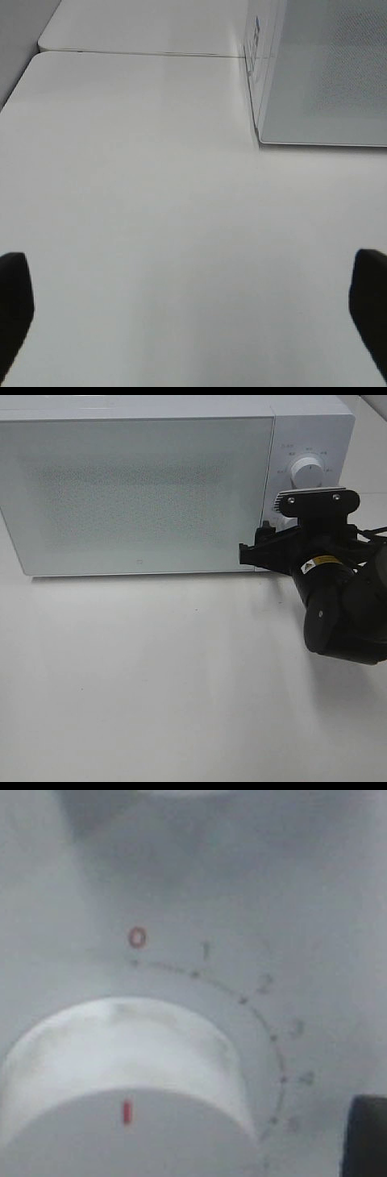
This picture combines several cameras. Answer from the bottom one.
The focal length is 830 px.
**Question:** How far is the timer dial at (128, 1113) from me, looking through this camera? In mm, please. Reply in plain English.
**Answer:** From the lens, the timer dial at (128, 1113) is about 102 millimeters away.

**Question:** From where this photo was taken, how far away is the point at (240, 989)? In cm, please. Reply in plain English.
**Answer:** The camera is separated from the point at (240, 989) by 11.2 centimeters.

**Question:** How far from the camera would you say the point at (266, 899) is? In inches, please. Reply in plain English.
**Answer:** Relative to the camera, the point at (266, 899) sits at a depth of 4.1 inches.

